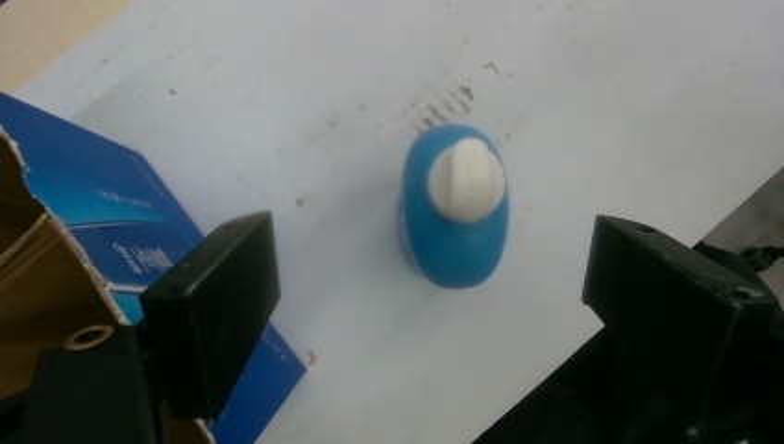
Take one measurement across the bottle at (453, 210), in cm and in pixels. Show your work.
True size ≈ 8.1 cm
Edge pixels: (453, 124), (453, 287)
Size in the image = 287 − 124 = 163 px
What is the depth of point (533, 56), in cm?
36.5
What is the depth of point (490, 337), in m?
0.347
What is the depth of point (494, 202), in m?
0.167
